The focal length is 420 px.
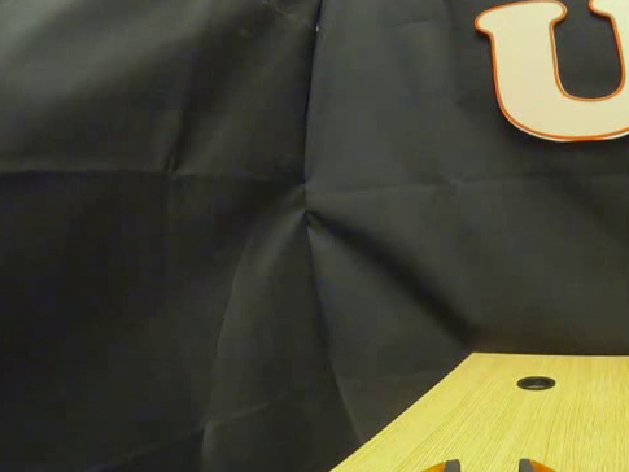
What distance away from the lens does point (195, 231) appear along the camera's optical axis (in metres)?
0.54

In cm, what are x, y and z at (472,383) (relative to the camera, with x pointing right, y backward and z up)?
(22.4, -54.2, -24.7)

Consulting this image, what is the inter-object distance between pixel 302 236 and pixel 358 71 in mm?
349

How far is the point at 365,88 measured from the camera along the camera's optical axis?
27.92 inches

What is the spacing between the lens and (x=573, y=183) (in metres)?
0.53

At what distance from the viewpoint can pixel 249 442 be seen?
540 mm

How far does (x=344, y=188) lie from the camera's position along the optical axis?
71.3 cm

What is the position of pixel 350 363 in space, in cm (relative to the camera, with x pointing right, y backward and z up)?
(5.7, -72.3, -26.0)

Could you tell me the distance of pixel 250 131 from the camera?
62.6cm

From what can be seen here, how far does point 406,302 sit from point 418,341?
83mm

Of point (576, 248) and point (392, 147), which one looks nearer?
point (576, 248)

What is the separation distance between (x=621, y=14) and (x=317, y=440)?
0.96 metres

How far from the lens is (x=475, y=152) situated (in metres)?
0.62

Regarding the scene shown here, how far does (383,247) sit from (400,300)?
0.356 ft

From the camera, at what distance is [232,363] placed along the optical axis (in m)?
0.56

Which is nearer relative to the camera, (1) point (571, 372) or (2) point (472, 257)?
(1) point (571, 372)

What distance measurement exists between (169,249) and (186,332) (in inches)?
4.60

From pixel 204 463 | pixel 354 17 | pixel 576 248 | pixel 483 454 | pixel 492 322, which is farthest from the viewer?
pixel 354 17

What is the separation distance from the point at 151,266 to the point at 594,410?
0.58m

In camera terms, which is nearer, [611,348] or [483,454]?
[483,454]

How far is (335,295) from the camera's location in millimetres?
721

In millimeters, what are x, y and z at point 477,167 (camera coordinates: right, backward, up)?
(252, -622, 130)

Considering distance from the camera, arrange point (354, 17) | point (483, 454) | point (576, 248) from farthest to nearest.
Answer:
point (354, 17)
point (576, 248)
point (483, 454)
